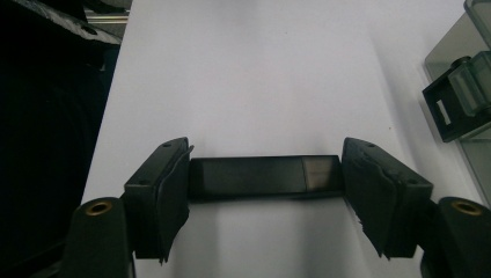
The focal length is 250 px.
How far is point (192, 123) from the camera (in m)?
0.119
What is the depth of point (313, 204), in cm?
10.2
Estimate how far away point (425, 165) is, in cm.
11.0
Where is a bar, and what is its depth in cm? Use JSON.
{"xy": [263, 175], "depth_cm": 9.0}
